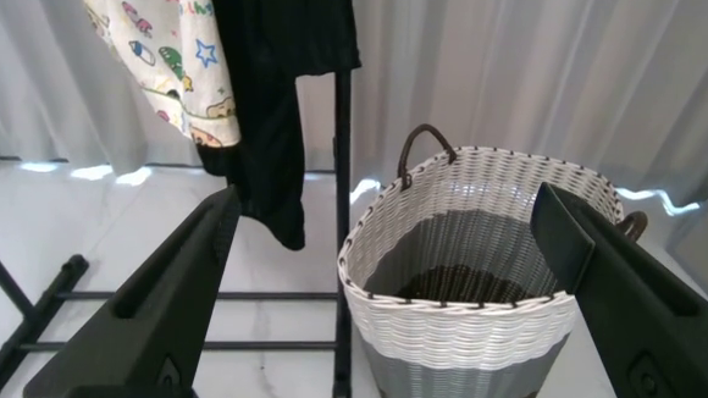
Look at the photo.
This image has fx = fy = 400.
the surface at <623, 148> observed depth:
1278 millimeters
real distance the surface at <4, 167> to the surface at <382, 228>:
1493 millimeters
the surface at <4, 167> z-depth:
1396 millimeters
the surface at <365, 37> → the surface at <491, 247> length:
679 millimeters
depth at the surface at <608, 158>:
1305 millimeters
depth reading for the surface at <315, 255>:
1141 millimeters
